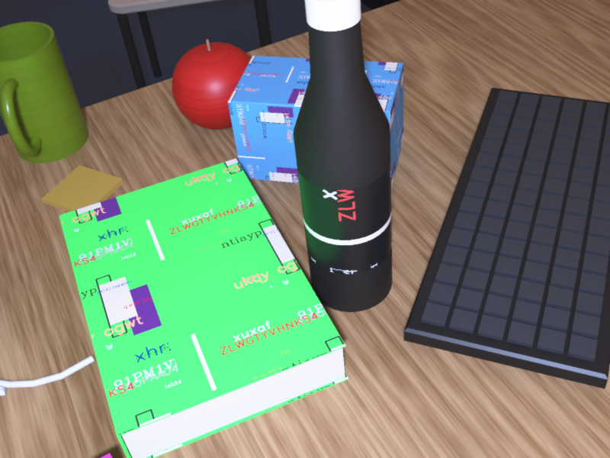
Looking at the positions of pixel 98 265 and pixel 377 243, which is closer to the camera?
pixel 377 243

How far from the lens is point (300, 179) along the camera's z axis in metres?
0.481

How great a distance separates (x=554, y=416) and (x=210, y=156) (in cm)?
37.4

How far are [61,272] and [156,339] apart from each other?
0.479 feet

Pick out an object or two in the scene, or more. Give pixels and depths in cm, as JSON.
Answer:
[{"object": "keyboard", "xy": [526, 243], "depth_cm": 55.5}, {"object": "mug", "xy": [38, 95], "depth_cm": 65.7}, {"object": "book", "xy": [196, 309], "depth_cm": 50.7}, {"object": "bottle", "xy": [344, 165], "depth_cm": 44.8}]

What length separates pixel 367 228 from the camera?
19.18 inches

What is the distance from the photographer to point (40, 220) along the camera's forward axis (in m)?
0.643

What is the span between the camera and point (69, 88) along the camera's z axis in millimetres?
686

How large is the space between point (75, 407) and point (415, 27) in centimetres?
53.9

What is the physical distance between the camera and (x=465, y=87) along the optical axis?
73.2 centimetres

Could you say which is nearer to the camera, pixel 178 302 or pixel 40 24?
pixel 178 302

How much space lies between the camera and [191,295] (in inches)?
20.36

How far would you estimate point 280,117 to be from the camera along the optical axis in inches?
23.77

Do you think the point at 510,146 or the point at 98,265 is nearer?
the point at 98,265

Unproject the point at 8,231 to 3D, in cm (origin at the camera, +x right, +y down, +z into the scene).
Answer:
(-25.0, 0.2, 63.7)

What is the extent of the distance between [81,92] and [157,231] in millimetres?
2166

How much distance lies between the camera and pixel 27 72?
0.641m

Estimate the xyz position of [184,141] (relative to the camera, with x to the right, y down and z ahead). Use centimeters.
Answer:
(-11.3, -8.2, 70.8)
